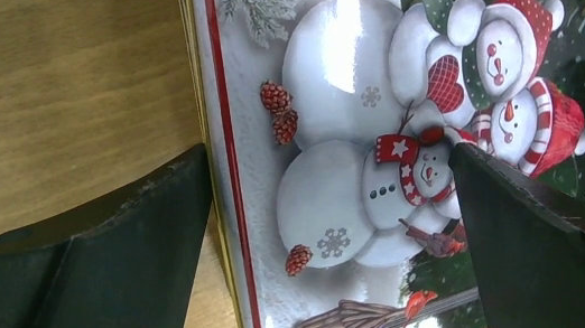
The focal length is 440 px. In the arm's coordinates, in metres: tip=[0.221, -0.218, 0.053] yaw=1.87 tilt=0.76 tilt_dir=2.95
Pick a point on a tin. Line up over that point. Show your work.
Tin: at (375, 25)
Spot straight below the gripper: (335, 156)
Offset right in the image ~ 0.012 m
Offset up in the image ~ 0.043 m
Image right, in the arm's axes = (cos(yaw), sin(yaw)) = (cos(1.87), sin(1.87)) = (-0.295, 0.956)
Image up, in the arm's axes = (-sin(yaw), cos(yaw)) = (-0.956, -0.295)
Move = offset right * image right + offset up * image up = 0.012 * (-0.295, 0.956) + 0.043 * (-0.956, -0.295) = (-0.045, -0.001) m
Target = tip + move = (0.221, -0.218) + (-0.045, -0.001) = (0.176, -0.219) m
Length of the move = sqrt((-0.045)**2 + (-0.001)**2) = 0.045 m
Lined up before moving (within 0.02 m)? 0.045 >= 0.02, so no
